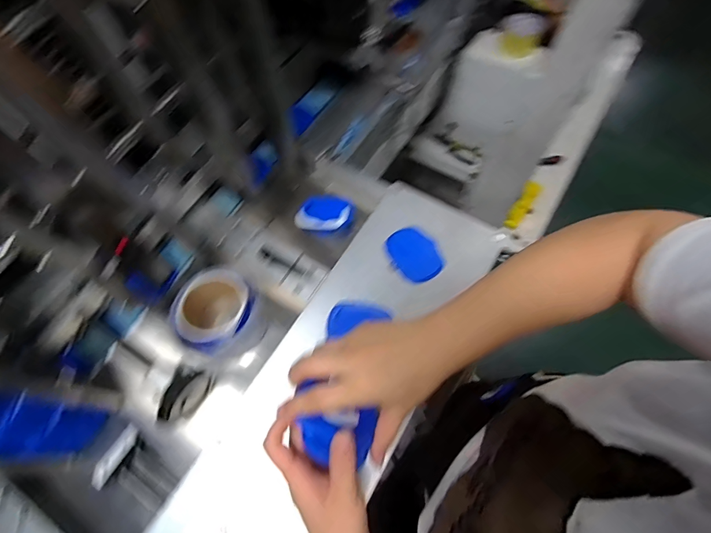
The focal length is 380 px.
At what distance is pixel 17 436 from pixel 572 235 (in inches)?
22.02

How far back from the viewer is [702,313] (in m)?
0.245

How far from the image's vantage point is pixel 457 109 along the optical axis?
1.023 meters

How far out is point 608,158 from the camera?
69.89 inches

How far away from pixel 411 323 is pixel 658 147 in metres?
2.046

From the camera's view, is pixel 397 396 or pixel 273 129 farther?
pixel 273 129

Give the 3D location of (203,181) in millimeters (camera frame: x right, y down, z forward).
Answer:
(-221, -124, 555)

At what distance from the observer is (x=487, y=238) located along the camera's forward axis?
1.750 feet

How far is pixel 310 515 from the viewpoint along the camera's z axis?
304 mm

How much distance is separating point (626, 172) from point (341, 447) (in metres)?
2.018

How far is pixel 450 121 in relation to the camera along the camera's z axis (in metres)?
1.076

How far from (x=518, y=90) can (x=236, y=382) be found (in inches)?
34.69

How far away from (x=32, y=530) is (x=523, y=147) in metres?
1.178

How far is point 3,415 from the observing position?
1.158 ft

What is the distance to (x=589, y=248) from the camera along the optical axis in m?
0.318

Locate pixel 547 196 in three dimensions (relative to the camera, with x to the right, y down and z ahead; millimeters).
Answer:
(773, -283, 1538)

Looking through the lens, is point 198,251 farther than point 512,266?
Yes

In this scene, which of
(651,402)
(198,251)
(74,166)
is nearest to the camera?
(651,402)

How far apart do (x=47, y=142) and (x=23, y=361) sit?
0.749ft

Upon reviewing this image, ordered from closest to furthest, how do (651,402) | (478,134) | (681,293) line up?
(651,402)
(681,293)
(478,134)

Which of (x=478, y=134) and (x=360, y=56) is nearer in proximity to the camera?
(x=360, y=56)

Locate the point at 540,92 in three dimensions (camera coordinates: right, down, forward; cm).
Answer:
(43.3, -40.6, 89.3)

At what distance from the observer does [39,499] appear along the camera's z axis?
0.412 meters
